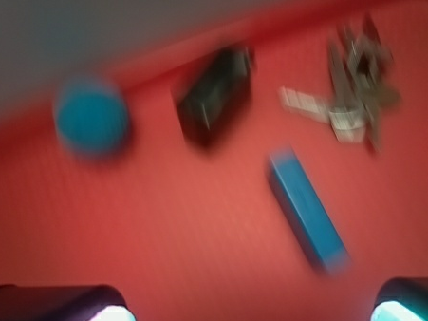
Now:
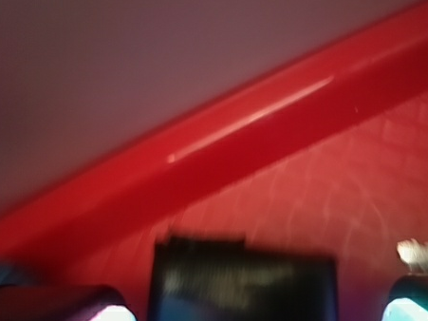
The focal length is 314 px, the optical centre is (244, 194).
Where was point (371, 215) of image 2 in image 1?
[269, 88]
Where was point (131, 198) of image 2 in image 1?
[165, 74]
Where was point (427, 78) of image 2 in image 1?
[295, 34]
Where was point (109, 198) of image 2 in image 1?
[156, 72]
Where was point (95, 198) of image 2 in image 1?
[149, 72]
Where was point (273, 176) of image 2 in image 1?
hidden
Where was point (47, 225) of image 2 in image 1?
[125, 83]
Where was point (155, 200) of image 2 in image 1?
[175, 77]
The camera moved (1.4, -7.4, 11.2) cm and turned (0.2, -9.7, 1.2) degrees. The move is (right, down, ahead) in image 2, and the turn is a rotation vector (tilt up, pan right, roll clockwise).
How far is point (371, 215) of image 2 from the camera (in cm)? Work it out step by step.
In image 1: (269, 88)
Lens distortion: small
Corrected for the turn = (269, 88) rotated by (-0.2, 9.7, -1.2) degrees = (321, 85)
Shift in y = 85 - 215 = -130 px
Pixels from centre = 85 - 194 = -109 px
Depth = (focal length * move down - pixels from centre * move ahead) / shift = (314 * (-7.4) - (-109) * 11.2) / (-130) = (-2323.6 - (-1220.8)) / (-130) = -1102.8 / (-130) = 8.5 cm
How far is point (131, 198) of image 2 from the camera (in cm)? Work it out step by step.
In image 1: (165, 74)
Lens distortion: small
Corrected for the turn = (165, 74) rotated by (-0.2, 9.7, -1.2) degrees = (217, 80)
Shift in y = 80 - 198 = -118 px
Pixels from centre = 80 - 194 = -114 px
Depth = (focal length * move down - pixels from centre * move ahead) / shift = (314 * (-7.4) - (-114) * 11.2) / (-118) = (-2323.6 - (-1276.8)) / (-118) = -1046.8 / (-118) = 8.9 cm
